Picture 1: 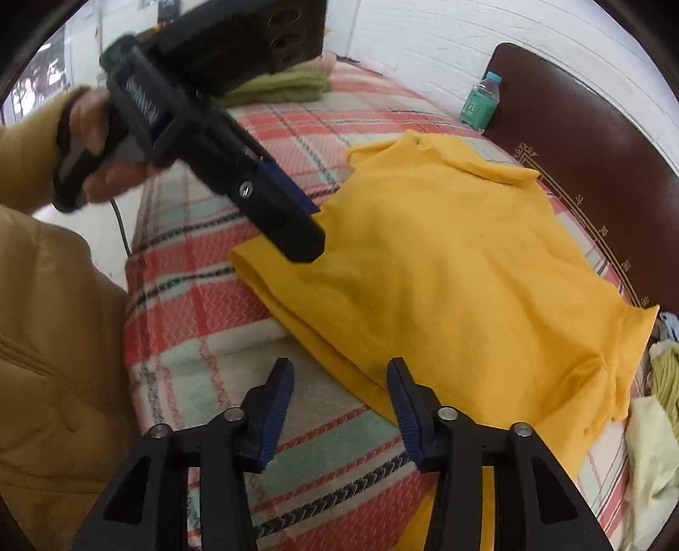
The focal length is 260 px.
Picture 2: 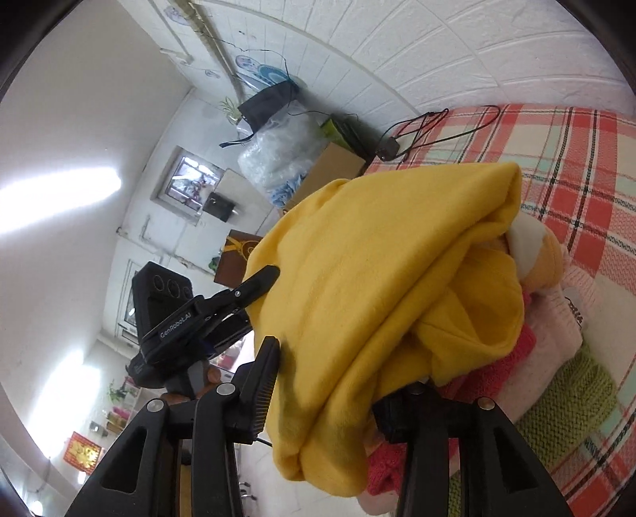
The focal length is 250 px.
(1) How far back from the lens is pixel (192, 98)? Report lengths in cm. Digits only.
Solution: 148.0
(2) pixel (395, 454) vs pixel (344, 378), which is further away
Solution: pixel (395, 454)
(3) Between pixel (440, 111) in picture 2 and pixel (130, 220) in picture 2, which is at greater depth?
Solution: pixel (130, 220) in picture 2
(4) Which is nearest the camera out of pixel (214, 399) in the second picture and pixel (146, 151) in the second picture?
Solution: pixel (214, 399) in the second picture
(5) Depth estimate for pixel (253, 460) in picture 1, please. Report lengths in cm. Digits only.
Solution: 6.4
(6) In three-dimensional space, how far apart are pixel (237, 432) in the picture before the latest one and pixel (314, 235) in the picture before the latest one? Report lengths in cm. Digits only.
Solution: 9.1
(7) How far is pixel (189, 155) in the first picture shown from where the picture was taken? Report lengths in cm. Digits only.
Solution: 8.7
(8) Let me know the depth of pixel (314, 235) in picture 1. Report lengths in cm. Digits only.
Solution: 12.1
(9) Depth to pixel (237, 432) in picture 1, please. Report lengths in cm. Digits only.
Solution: 7.1
